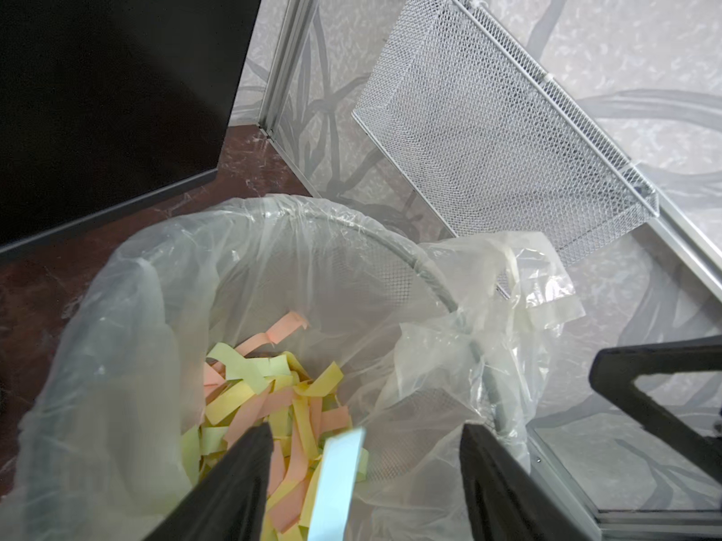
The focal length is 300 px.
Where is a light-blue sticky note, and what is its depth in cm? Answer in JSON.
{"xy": [341, 451], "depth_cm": 15.7}
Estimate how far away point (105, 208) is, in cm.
22.6
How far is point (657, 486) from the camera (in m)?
0.50
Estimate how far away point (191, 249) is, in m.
0.16
